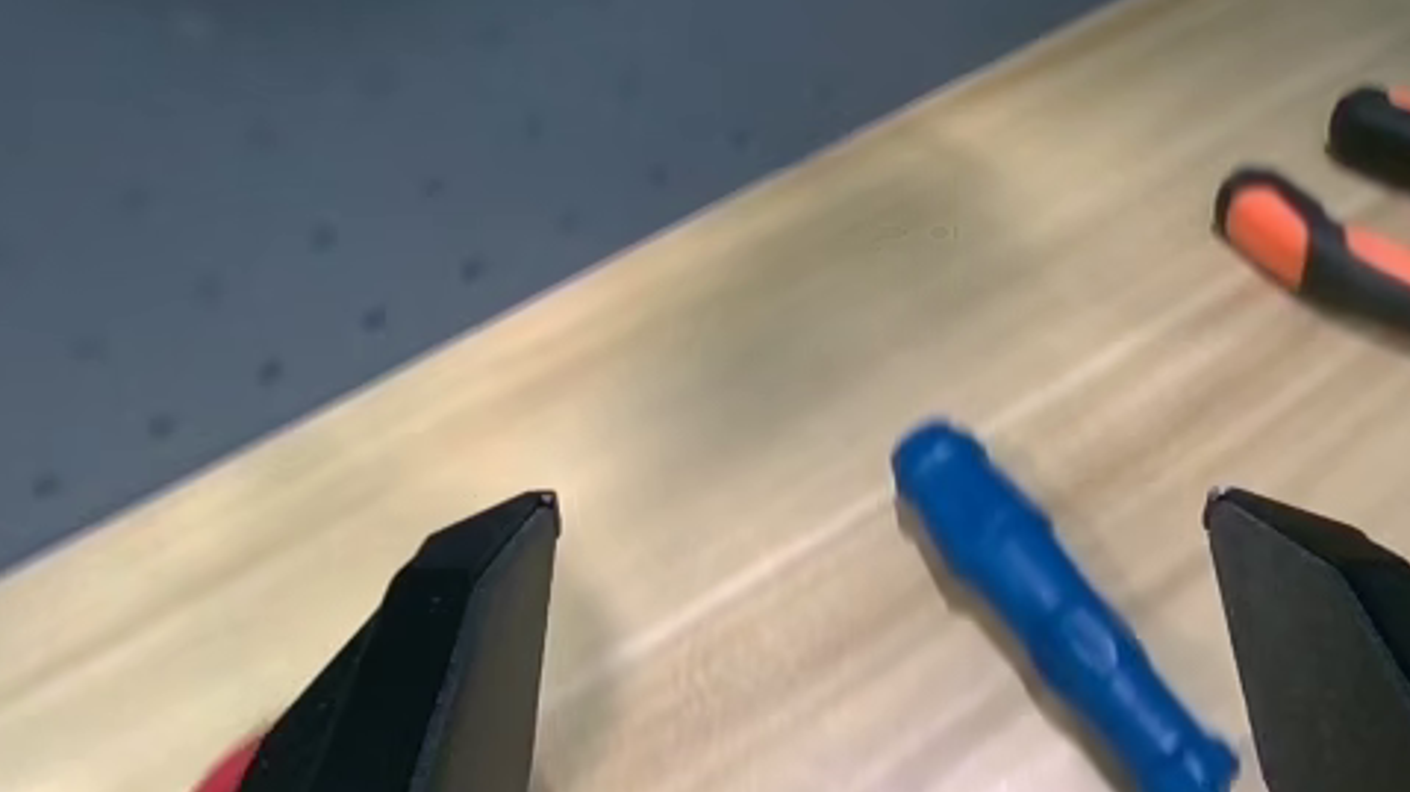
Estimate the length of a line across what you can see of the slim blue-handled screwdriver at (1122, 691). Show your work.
Real size ≈ 1.6 cm
Edges: (1084, 723), (1152, 667)
Size in pixels = √((1152 − 1084)² + (723 − 667)²) = 88 px
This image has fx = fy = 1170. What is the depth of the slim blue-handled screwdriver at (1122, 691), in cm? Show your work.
Depth = focal length × real size ÷ size in pixels = 1170 × 1.6 ÷ 88 = 21.3 cm
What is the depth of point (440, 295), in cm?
26.7
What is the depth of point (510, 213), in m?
0.264
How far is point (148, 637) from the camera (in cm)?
25.3
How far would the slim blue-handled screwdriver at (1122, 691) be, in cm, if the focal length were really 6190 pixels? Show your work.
Depth = focal length × real size ÷ size in pixels = 6190 × 1.6 ÷ 88 = 112.5 cm
